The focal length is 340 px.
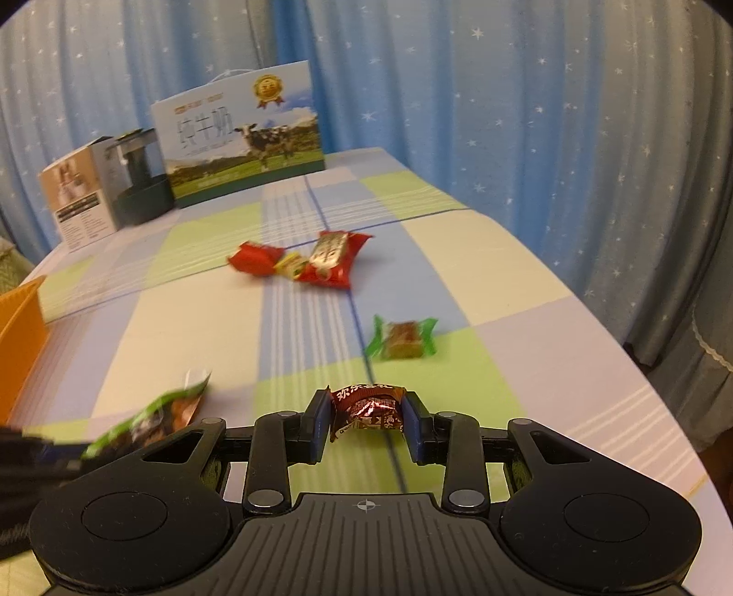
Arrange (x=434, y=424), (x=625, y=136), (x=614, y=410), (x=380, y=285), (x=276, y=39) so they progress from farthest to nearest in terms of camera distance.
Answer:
(x=625, y=136), (x=276, y=39), (x=380, y=285), (x=614, y=410), (x=434, y=424)

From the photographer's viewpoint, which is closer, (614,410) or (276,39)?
(614,410)

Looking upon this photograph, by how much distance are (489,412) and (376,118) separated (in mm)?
695

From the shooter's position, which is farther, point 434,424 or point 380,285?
point 380,285

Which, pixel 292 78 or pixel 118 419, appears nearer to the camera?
pixel 118 419

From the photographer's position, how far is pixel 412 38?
1.751 feet

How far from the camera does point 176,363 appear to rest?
0.23 metres

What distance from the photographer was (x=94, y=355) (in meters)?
0.25

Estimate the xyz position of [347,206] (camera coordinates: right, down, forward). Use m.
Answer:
(-0.022, -0.137, 0.407)

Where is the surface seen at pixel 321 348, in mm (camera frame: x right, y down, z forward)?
(-29, 21, 232)

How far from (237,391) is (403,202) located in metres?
0.29

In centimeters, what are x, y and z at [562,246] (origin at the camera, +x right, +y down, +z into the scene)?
(58.9, -21.0, 88.6)

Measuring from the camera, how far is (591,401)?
16.8 cm

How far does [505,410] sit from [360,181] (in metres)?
0.41

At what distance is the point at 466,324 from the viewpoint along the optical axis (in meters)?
0.23

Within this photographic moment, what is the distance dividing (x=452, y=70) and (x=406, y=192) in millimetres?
418

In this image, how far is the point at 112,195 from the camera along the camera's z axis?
487 mm

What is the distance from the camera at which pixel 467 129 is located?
65.9cm

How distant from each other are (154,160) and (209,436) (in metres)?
0.62

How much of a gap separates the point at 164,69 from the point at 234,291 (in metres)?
0.75

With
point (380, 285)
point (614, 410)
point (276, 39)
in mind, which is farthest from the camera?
point (276, 39)

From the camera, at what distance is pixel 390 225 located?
0.36m

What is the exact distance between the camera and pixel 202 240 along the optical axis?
39.5 centimetres
